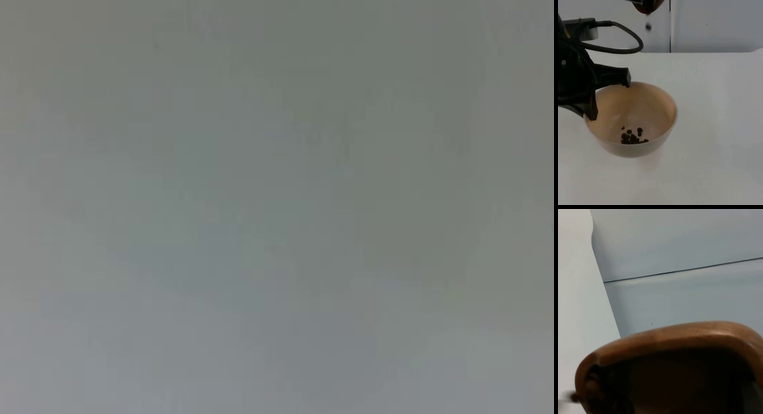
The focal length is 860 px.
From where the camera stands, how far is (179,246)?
23.5cm

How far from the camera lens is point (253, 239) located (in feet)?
0.77

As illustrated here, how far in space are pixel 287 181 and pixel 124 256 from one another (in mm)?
48

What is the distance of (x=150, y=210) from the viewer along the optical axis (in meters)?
0.23

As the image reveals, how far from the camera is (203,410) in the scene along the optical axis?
9.53 inches

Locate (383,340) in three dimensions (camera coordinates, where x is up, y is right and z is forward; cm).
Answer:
(-3.8, 3.0, 24.2)

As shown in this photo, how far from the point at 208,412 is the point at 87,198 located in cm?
6.8

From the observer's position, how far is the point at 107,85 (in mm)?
227

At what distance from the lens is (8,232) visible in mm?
232

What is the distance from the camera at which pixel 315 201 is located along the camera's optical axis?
0.23 meters

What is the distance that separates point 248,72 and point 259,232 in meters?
0.04

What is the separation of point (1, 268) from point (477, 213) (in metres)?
0.13

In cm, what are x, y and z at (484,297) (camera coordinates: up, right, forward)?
(-2.6, 5.9, 24.1)

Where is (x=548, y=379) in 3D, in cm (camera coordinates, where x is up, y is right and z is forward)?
(-5.0, 7.8, 24.6)

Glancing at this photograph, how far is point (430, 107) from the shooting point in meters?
0.23

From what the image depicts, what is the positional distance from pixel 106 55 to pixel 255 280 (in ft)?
0.23

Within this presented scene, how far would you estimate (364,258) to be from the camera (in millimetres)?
238
